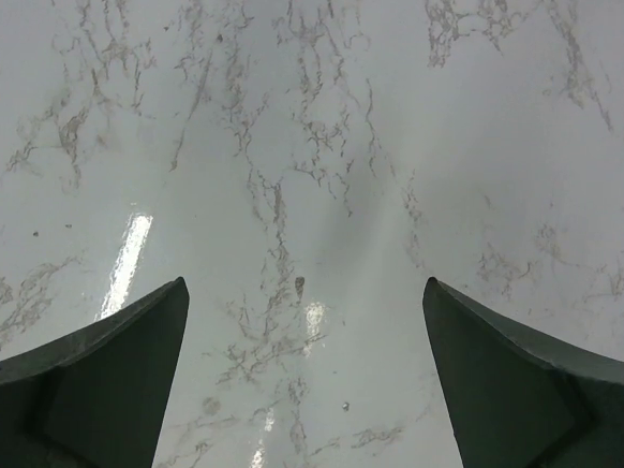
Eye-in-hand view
Compute the depth of the point at (390,451) in camera coordinates. Round it.
Answer:
around 31 centimeters
What's the range from the camera to the point at (17,447)? Round it.
Answer:
around 6 centimeters
Please compare the point at (235,82) and the point at (69,391) and say which is nearer to the camera.
Answer:
the point at (69,391)
At what distance from the camera does the point at (20,356) appear? Round it.
Answer:
around 9 centimeters
